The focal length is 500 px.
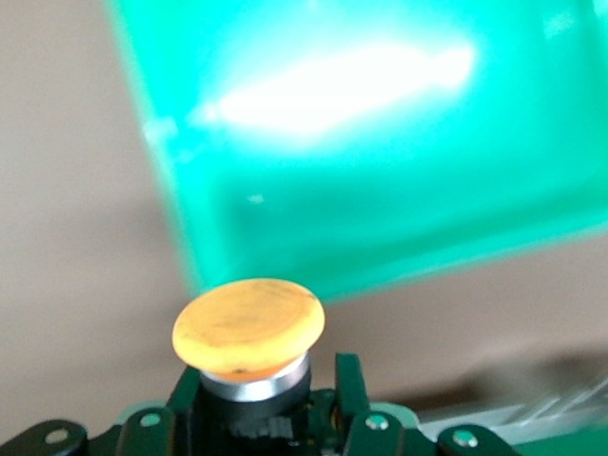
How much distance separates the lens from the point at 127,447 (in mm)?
111

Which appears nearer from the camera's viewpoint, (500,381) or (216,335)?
(216,335)

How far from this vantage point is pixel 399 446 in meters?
0.111

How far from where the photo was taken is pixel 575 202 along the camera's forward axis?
10.92 inches

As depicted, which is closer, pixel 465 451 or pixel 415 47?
pixel 465 451

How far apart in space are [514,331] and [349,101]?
167 mm

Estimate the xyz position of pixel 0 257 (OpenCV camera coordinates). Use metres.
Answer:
(-0.179, 0.017, 0.298)

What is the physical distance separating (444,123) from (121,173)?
187 millimetres

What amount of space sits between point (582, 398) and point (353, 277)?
129 mm

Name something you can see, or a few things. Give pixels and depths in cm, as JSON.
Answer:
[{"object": "yellow-orange button", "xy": [247, 326], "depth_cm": 13.5}]

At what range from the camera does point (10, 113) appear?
28.3 cm

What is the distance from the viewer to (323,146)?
0.284m

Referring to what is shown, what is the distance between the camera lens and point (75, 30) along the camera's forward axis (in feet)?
0.899

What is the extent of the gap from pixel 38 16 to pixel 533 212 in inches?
11.81

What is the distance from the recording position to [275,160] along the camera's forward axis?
0.938 ft

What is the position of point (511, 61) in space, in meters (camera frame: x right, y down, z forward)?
(0.117, -0.093, 0.272)

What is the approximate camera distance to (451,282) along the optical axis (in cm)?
29.3

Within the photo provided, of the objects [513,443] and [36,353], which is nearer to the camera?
[513,443]
